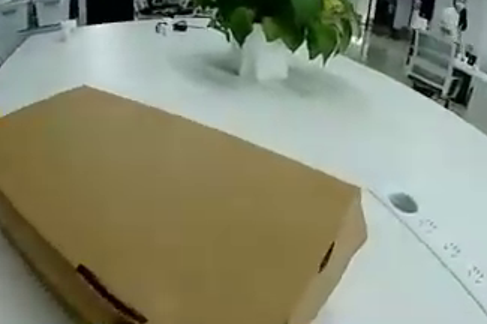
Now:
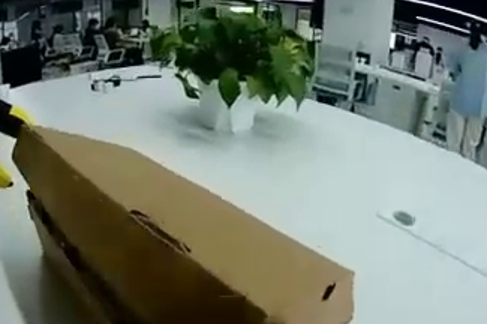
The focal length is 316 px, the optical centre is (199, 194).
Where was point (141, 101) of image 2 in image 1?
[193, 45]
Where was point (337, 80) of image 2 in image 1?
[435, 72]
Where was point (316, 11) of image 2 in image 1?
[427, 2]
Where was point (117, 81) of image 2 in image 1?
[183, 27]
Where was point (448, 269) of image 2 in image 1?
[430, 286]
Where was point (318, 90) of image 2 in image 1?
[414, 79]
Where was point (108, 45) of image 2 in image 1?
hidden
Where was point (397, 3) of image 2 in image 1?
out of view
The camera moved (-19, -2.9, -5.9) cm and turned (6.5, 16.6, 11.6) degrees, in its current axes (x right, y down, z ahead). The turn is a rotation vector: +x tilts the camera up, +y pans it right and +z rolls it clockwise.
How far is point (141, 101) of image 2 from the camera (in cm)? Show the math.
Match in image 1: (193, 45)
Lens distortion: too large to triangulate
Estimated depth ≈ 99.3 cm
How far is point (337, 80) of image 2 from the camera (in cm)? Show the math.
Match in image 1: (435, 72)
Lens distortion: too large to triangulate
Estimated depth ≈ 289.1 cm
